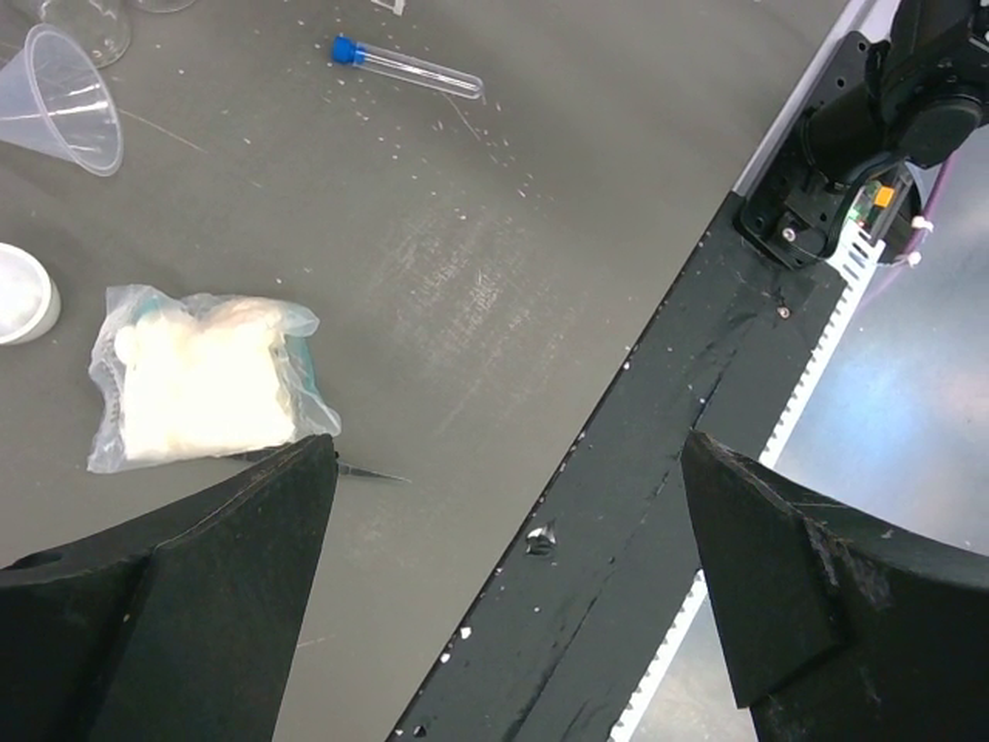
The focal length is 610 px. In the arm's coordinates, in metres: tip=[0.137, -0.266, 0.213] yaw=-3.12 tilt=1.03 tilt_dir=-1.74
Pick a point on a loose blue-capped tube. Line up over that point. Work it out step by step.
Loose blue-capped tube: pixel (405, 65)
Going straight down, the gripper lands at: (404, 452)
Error right in the image ≈ -0.006 m
Error up in the image ≈ 0.227 m
Image right, in the arm's axes = (cos(yaw), sin(yaw)) = (cos(-3.12), sin(-3.12)) = (-1.000, -0.022)
Image up, in the arm's axes = (-sin(yaw), cos(yaw)) = (0.022, -1.000)
Move = error right × image right + error up × image up = -0.006 × (-1.000, -0.022) + 0.227 × (0.022, -1.000) = (0.011, -0.227) m
New position = tip + move = (0.137, -0.266) + (0.011, -0.227) = (0.148, -0.493) m
Distance to move = √(0.011² + (-0.227)²) = 0.227 m
Lined up already (within 0.02 m)? 0.227 ≥ 0.02, so no
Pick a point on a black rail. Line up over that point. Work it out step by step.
Black rail: pixel (649, 510)
Going straight down, the gripper lands at: (404, 452)
Error right in the image ≈ 0.153 m
Error up in the image ≈ -0.036 m
Image right, in the arm's axes = (cos(yaw), sin(yaw)) = (cos(-3.12), sin(-3.12)) = (-1.000, -0.022)
Image up, in the arm's axes = (-sin(yaw), cos(yaw)) = (0.022, -1.000)
Move = error right × image right + error up × image up = 0.153 × (-1.000, -0.022) + (-0.036) × (0.022, -1.000) = (-0.154, 0.033) m
New position = tip + move = (0.137, -0.266) + (-0.154, 0.033) = (-0.017, -0.233) m
Distance to move = √((-0.154)² + 0.033²) = 0.157 m
Lined up already (within 0.02 m)? 0.157 ≥ 0.02, so no
